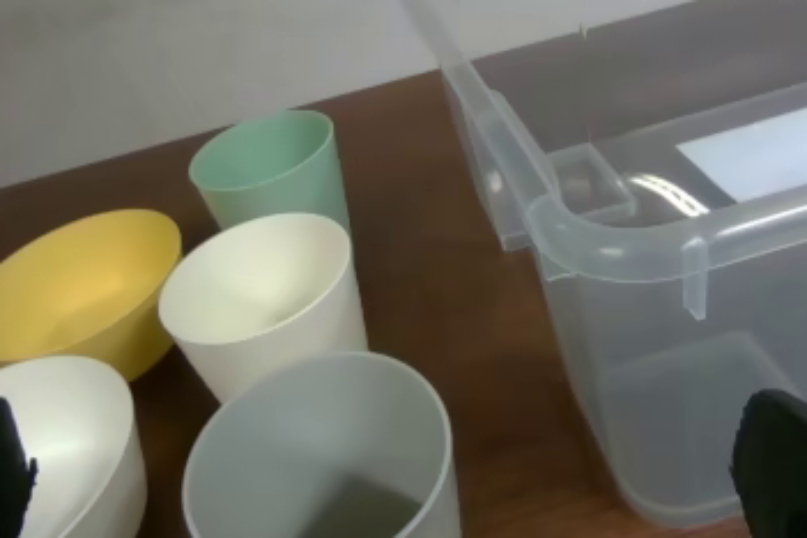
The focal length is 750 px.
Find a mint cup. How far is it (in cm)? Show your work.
Location: (265, 143)
Edges: (189, 170), (339, 170)
Apparent span = 339 - 189 = 150 px
Actual span ≈ 7.7 cm
Distance = focal length × actual span / apparent span = 750 × 7.7 / 150 = 38.5 cm
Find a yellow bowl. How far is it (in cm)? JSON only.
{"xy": [60, 300], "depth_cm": 42.9}
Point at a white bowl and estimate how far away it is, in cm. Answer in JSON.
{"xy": [67, 392], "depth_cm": 32.7}
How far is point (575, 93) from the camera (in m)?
0.44
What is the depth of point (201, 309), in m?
0.30
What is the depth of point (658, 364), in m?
0.20
